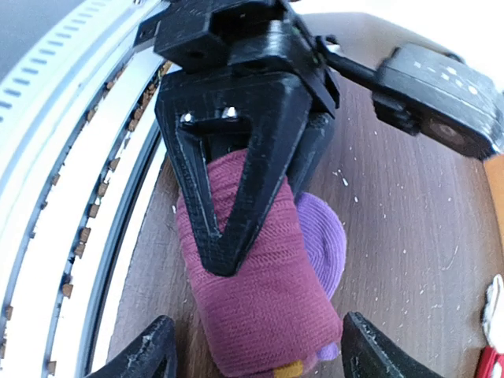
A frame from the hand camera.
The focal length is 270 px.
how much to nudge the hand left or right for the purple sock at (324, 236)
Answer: right by 3.3 cm
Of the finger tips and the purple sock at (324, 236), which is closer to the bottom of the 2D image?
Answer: the finger tips
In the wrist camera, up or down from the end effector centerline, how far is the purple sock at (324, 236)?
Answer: up by 1.2 cm
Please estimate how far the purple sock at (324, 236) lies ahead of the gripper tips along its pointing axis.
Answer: approx. 4.8 cm
